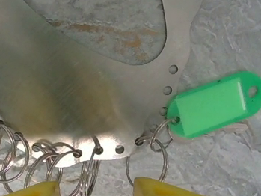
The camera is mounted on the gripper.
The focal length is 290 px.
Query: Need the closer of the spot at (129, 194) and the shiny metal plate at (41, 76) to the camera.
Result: The shiny metal plate at (41, 76).
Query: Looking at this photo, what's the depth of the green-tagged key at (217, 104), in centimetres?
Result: ~14 cm.
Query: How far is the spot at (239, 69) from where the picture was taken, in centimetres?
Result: ~14 cm.
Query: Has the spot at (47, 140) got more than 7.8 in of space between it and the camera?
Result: No.
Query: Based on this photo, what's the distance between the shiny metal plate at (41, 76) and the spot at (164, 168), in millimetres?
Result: ~73 mm.
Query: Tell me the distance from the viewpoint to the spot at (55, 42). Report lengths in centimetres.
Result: ~12 cm.
